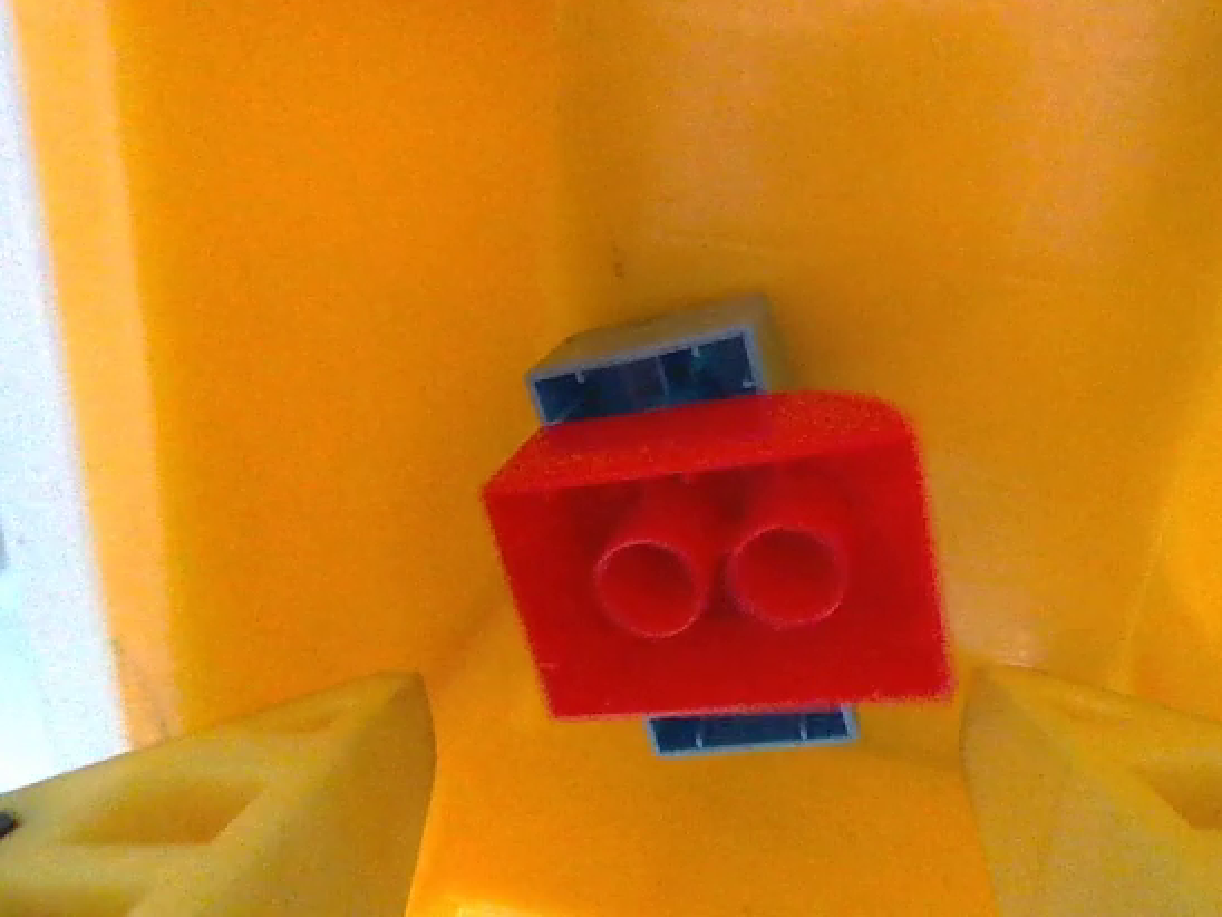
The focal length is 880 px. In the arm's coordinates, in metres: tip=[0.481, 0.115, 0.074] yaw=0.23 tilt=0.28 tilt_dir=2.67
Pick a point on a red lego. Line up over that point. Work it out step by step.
Red lego: pixel (723, 554)
Going straight down, the gripper lands at: (706, 682)
Error right in the image ≈ 0.001 m
Error up in the image ≈ 0.015 m
Image right, in the arm's axes = (cos(yaw), sin(yaw)) = (cos(0.23), sin(0.23)) = (0.974, 0.228)
Image up, in the arm's axes = (-sin(yaw), cos(yaw)) = (-0.228, 0.974)
Move = error right × image right + error up × image up = 0.001 × (0.974, 0.228) + 0.015 × (-0.228, 0.974) = (-0.002, 0.015) m
New position = tip + move = (0.481, 0.115) + (-0.002, 0.015) = (0.479, 0.130) m
Length of the move = √((-0.002)² + 0.015²) = 0.015 m
Lined up before moving (within 0.02 m)? 0.015 < 0.02, so yes
